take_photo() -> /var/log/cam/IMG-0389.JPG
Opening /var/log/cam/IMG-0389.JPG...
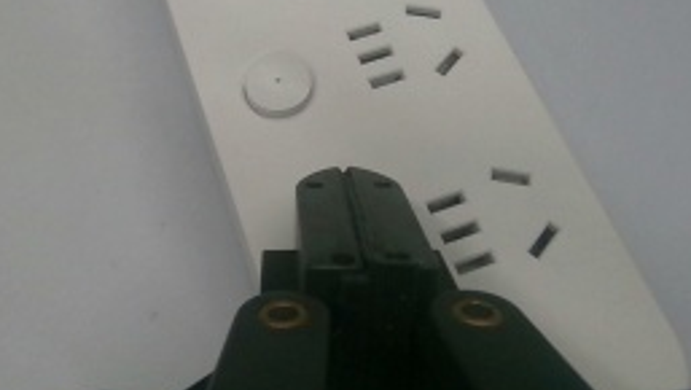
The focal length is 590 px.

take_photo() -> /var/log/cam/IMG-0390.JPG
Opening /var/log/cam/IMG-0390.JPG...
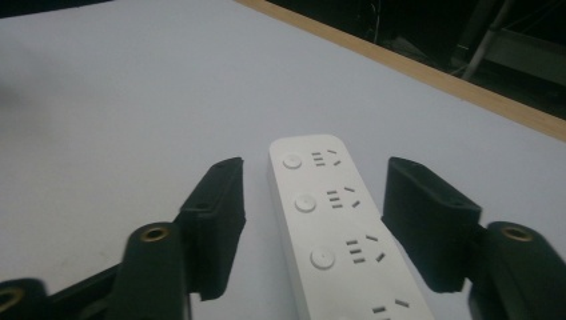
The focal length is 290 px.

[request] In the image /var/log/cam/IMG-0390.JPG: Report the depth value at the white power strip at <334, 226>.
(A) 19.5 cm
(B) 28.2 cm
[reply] A
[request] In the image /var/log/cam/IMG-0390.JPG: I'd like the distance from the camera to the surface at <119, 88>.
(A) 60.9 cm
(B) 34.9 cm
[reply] B
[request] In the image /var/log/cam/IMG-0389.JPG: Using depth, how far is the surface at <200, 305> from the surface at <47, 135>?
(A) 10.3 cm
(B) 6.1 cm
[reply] B
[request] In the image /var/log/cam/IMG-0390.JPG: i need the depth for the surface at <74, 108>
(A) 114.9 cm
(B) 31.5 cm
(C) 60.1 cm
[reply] B
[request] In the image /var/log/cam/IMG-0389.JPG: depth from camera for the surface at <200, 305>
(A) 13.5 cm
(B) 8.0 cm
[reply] A
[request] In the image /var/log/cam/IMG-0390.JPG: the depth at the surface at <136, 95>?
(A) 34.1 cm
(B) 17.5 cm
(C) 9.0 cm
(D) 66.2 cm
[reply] A
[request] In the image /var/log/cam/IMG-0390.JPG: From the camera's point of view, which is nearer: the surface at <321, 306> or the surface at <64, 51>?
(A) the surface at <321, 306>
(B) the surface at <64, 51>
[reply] A
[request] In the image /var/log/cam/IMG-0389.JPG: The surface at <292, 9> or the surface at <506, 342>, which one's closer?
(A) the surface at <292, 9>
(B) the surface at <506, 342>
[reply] B
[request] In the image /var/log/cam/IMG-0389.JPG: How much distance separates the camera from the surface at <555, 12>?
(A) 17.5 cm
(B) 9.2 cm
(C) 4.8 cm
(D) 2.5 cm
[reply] A
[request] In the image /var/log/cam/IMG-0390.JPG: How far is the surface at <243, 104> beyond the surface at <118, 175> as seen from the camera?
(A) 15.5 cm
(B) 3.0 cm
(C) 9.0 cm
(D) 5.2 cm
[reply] C
